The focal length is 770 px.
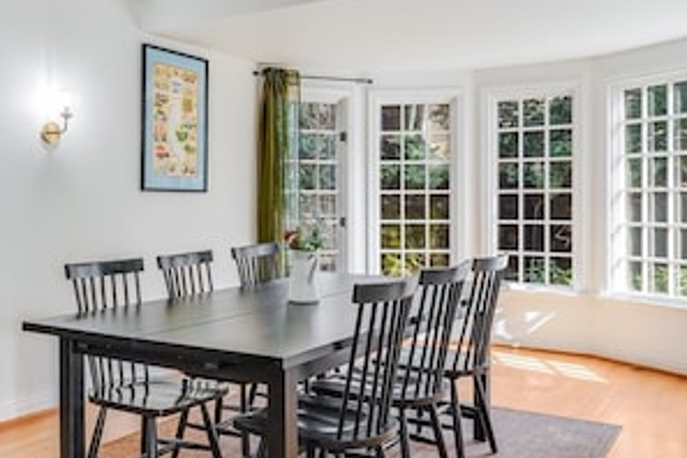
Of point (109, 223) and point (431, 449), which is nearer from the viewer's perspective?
point (431, 449)

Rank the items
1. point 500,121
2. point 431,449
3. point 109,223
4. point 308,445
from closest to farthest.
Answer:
point 308,445
point 431,449
point 109,223
point 500,121

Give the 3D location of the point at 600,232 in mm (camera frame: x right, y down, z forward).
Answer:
(1958, 13, 6245)

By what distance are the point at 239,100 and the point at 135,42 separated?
48.0 inches

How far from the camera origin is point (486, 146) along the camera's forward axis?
6.77 m

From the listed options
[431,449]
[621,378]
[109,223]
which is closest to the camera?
[431,449]

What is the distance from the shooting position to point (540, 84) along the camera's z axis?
6.47m

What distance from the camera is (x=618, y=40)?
5.52 metres

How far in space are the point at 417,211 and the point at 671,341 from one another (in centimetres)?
224

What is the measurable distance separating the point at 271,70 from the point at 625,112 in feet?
9.04

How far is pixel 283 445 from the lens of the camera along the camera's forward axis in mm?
2459

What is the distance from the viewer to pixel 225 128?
5.84 metres

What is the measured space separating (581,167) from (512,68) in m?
1.01

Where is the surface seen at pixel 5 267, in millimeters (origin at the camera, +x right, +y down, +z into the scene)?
(-1886, 213, 4103)

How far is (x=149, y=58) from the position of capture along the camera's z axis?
16.4 feet

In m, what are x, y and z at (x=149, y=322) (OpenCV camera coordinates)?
(-0.76, 0.36, 2.95)

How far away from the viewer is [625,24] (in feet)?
16.4

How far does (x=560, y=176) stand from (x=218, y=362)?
15.1 ft

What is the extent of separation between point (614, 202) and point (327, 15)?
2.91 m

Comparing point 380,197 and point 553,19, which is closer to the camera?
point 553,19

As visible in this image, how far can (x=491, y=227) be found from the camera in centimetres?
679

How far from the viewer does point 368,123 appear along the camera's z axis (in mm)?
6904

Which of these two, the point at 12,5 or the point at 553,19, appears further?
the point at 553,19
